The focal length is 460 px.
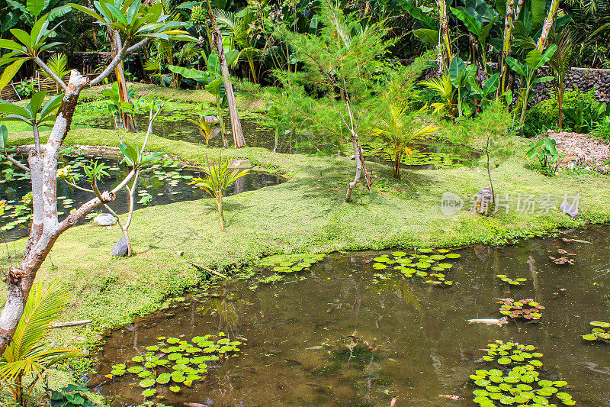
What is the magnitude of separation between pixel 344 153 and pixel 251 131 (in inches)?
108

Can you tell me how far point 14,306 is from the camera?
69.8 inches

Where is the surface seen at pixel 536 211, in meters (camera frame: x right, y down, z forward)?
(2.60, 0.09, 5.20)

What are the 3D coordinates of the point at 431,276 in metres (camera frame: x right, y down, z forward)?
(1.08, 0.62, 3.96)

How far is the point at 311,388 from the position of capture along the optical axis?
263 centimetres

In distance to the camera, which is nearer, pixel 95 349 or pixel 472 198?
pixel 95 349

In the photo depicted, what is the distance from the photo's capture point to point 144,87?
1474 centimetres

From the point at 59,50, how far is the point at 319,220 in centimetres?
1491

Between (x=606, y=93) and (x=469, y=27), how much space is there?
9.76ft

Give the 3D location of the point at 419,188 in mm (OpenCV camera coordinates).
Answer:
(1445, -182, 5824)

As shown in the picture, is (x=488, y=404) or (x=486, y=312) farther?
(x=486, y=312)

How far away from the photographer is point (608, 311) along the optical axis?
11.0 feet

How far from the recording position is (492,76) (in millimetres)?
8484

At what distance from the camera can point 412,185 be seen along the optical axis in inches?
232

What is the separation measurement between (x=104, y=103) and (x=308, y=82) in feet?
31.8

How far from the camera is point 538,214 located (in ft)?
16.7

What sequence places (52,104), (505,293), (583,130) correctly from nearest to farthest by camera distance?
(52,104) → (505,293) → (583,130)

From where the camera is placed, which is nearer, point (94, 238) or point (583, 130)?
point (94, 238)

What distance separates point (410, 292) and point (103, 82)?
13412 millimetres

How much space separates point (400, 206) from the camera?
534cm

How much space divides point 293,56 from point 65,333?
9.89 m

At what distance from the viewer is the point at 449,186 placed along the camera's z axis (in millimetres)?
5938

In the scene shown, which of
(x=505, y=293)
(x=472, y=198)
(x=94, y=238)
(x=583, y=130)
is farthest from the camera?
(x=583, y=130)
